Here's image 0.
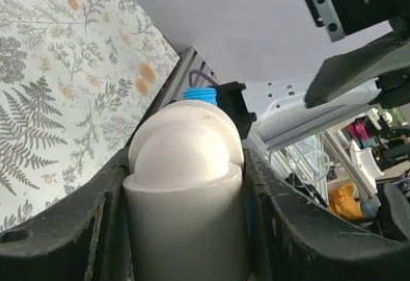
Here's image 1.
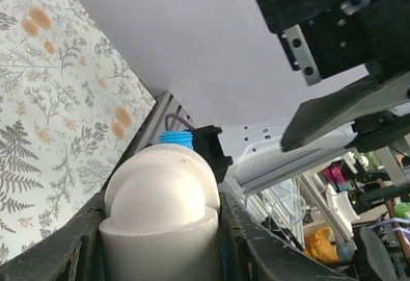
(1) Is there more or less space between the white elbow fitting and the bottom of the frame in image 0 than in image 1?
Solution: More.
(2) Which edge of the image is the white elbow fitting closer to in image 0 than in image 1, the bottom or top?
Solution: Top.
